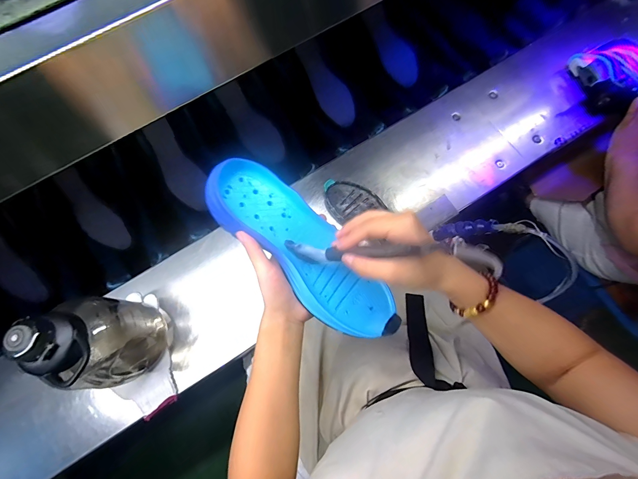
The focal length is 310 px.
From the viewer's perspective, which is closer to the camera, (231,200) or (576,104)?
(231,200)

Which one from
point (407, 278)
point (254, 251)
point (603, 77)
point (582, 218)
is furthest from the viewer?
point (582, 218)

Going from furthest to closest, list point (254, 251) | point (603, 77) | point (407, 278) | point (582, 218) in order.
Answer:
point (582, 218) > point (603, 77) > point (254, 251) > point (407, 278)

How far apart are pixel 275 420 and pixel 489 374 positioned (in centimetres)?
33.5

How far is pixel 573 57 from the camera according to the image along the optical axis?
0.739 m

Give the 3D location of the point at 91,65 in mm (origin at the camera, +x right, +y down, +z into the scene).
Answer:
(-416, -318, 563)

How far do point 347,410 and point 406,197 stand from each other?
403 millimetres

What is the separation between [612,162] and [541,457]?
2.726 feet

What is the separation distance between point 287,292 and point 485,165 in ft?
1.816

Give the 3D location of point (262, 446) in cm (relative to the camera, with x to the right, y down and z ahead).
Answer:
(-5.7, 20.9, 31.2)

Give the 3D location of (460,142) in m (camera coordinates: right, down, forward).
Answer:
(0.313, -0.214, 0.682)

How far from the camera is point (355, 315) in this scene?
0.359m

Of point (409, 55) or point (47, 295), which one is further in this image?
point (409, 55)

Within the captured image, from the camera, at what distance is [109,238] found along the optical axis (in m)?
0.649

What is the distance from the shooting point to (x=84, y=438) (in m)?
0.518

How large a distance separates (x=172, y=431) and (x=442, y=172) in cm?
133.7

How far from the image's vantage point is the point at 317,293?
35.3cm

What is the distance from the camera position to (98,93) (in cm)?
59.0

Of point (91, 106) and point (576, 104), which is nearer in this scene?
point (91, 106)

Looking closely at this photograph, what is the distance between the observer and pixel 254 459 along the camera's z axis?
0.307 metres

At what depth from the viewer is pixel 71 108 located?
56.8 cm

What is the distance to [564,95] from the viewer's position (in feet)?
2.511

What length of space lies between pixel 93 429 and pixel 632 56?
4.296 feet
